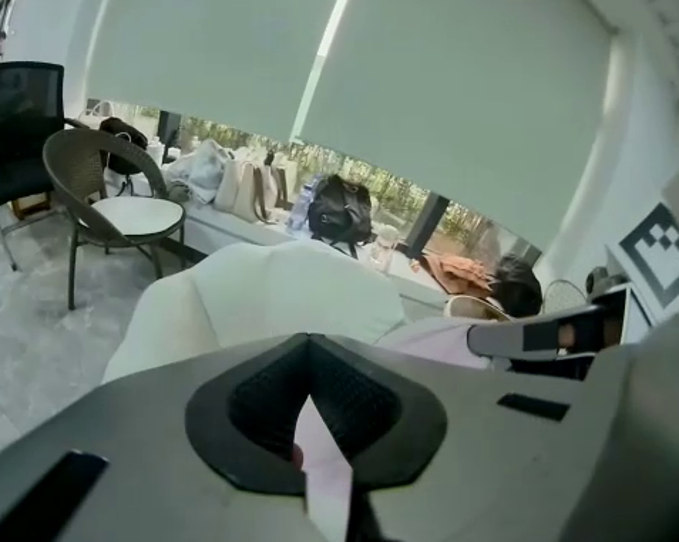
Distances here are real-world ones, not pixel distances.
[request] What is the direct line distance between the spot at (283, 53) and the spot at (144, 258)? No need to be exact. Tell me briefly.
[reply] Best guess: 126 cm.
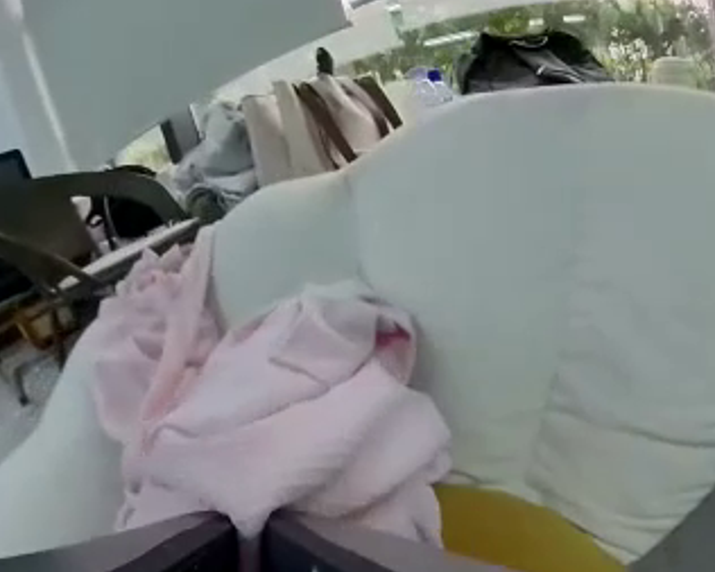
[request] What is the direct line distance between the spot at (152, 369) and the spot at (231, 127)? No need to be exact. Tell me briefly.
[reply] Best guess: 65 cm.
